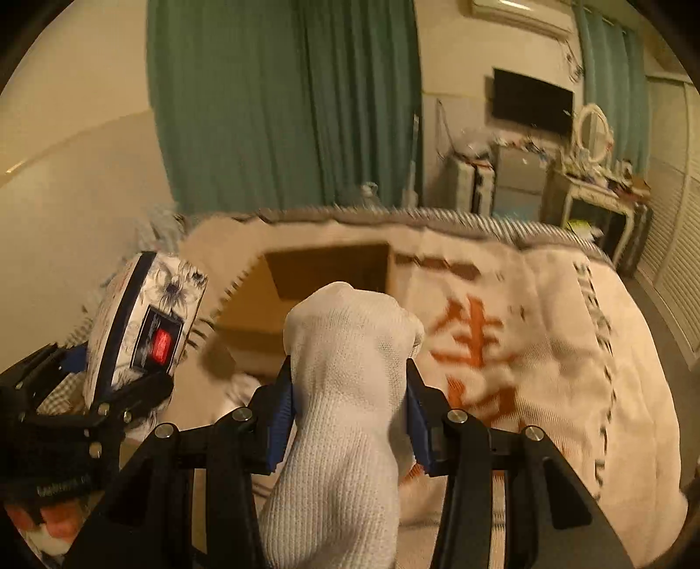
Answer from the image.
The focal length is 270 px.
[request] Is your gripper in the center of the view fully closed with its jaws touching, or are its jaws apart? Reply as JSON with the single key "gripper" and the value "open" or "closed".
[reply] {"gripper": "open"}
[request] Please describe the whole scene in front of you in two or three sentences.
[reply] I'm looking over a bed covered with a cream blanket that has reddish characters and dark lettering on it, with an open cardboard box resting on top. In the foreground, a white knitted fabric item is between the black jaws of one gripper, and a white packet with a dark floral pattern is at another gripper on the left. Behind the bed are green curtains, a wall-mounted television, an air conditioner and a white dressing table with a mirror.
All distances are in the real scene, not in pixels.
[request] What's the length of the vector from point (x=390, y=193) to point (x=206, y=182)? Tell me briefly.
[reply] The distance is about 159.7 centimeters.
